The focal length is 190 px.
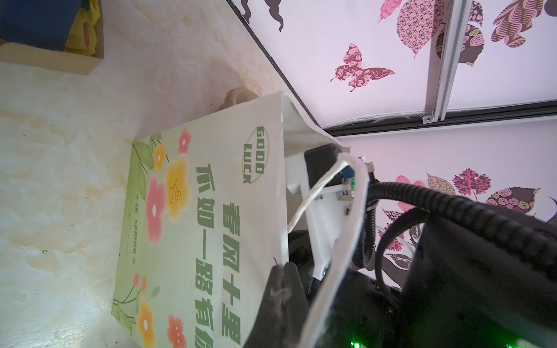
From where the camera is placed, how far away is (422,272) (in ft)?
0.290

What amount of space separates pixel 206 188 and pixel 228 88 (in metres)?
0.315

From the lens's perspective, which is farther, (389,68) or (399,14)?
(389,68)

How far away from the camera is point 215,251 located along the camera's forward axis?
14.4cm

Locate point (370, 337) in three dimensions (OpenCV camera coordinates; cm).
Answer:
(5.4, 9.7, 11.7)

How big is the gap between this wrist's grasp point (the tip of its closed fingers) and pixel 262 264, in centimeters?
2.7

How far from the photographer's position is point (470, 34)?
44.5 centimetres

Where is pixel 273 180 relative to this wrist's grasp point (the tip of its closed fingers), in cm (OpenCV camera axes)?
(-0.4, -4.3, 2.4)

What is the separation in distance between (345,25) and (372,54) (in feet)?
0.404

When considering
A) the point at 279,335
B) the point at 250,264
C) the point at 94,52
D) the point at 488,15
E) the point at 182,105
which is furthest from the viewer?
the point at 488,15

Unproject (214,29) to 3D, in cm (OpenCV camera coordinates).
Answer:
(-13.4, -25.5, 38.9)

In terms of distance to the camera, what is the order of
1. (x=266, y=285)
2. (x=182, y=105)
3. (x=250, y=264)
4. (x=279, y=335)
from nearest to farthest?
(x=279, y=335) → (x=266, y=285) → (x=250, y=264) → (x=182, y=105)

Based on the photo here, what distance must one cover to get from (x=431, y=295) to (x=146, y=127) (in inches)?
13.56

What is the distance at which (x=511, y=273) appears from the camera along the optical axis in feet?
0.219

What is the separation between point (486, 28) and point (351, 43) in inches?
11.16

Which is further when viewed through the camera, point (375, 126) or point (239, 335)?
point (375, 126)

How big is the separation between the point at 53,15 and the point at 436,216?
0.331m

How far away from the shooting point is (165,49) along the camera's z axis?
0.307 m

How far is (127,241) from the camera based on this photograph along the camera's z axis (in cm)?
24.2

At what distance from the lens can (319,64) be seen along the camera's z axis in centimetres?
60.7

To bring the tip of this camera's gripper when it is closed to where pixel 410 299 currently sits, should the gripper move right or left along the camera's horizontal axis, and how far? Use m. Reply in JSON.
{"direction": "right", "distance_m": 0.066}

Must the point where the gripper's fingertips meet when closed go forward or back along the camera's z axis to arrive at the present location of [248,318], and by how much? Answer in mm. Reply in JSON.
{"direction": "forward", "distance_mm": 28}

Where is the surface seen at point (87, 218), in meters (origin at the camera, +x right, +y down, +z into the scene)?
(-0.229, 0.058, 0.229)

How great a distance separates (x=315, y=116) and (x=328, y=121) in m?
0.069

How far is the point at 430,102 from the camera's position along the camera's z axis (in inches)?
26.12

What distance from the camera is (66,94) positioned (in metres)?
0.216

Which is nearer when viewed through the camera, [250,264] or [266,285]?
[266,285]
